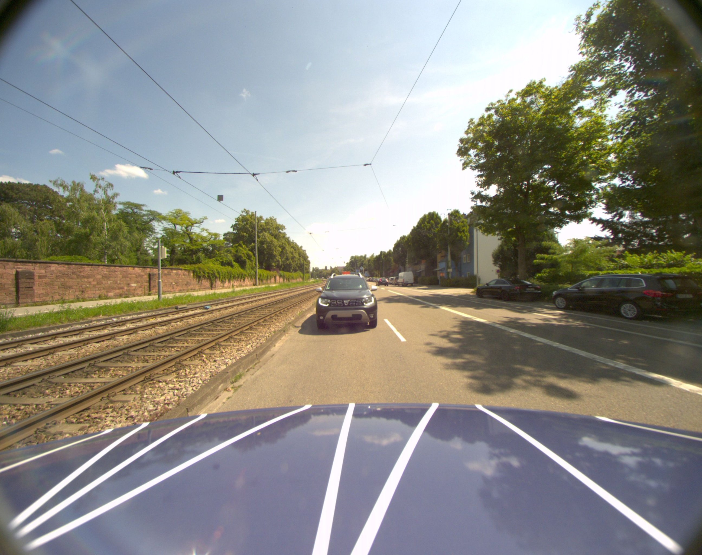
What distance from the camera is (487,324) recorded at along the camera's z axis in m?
7.96

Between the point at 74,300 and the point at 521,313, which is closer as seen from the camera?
the point at 521,313

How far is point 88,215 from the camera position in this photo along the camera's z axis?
28388 millimetres

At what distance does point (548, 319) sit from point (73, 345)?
48.5 feet

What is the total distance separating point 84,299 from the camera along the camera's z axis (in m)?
13.3

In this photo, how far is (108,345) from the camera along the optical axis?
6.27 metres

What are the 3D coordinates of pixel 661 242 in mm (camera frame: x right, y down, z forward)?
(31367, -3814, 24990)

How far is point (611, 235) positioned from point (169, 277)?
43.9 meters

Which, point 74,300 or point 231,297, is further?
point 231,297

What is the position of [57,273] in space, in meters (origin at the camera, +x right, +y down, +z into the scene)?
(-14.57, -0.35, 12.20)

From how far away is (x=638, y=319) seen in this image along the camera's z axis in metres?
8.47

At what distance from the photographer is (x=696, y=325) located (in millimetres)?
8087

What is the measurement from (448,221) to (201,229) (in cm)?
4082

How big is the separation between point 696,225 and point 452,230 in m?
26.4

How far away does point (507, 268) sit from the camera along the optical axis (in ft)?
81.7

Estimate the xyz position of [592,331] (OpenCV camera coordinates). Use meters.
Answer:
(6.96, 1.49, 7.15)

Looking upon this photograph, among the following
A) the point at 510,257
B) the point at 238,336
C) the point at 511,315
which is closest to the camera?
the point at 238,336

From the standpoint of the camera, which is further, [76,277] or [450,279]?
[450,279]

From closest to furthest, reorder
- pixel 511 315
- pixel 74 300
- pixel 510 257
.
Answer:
pixel 511 315, pixel 74 300, pixel 510 257

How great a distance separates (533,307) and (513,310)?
91.9 inches

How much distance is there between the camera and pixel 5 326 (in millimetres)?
6257

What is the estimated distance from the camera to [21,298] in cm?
1074

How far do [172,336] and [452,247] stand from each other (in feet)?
112
